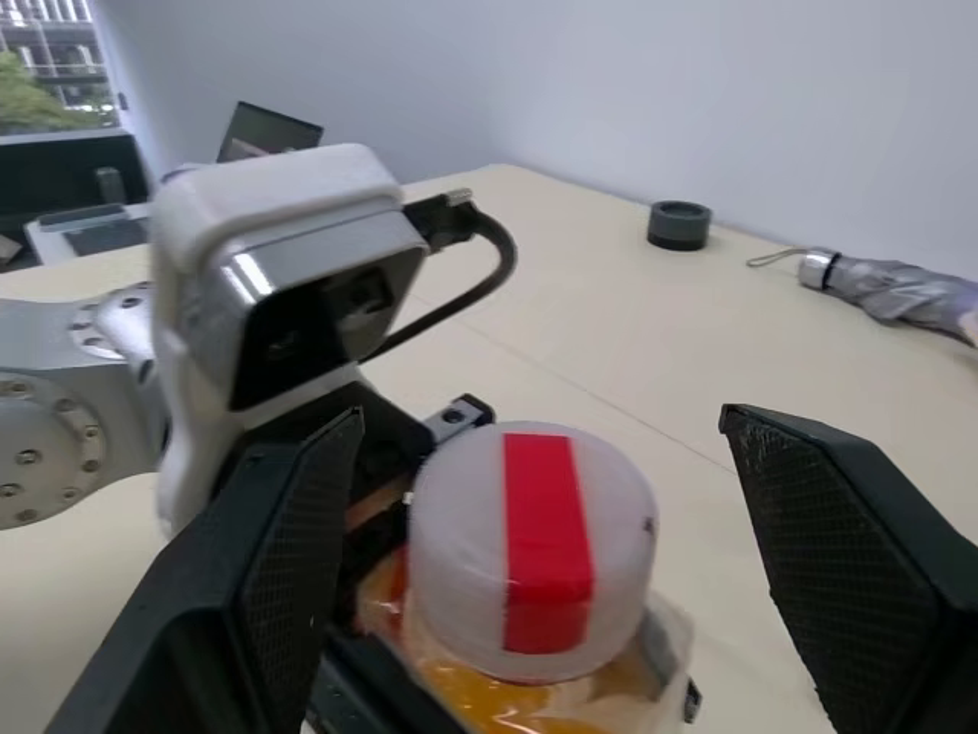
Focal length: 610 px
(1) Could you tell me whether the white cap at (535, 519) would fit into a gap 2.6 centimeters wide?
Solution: Nope
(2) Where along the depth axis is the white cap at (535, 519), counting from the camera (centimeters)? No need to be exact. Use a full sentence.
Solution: The camera depth at the white cap at (535, 519) is 10 centimeters.
